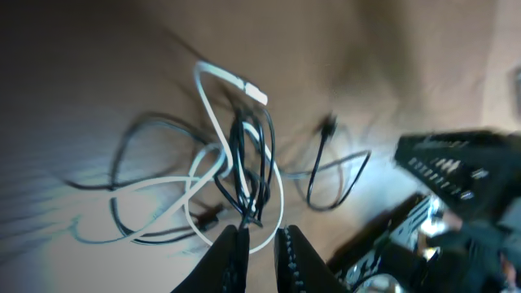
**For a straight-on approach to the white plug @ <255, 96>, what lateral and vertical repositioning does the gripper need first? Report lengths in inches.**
0.3 in to the left and 0.1 in up

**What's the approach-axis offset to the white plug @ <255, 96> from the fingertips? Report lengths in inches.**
7.3 in

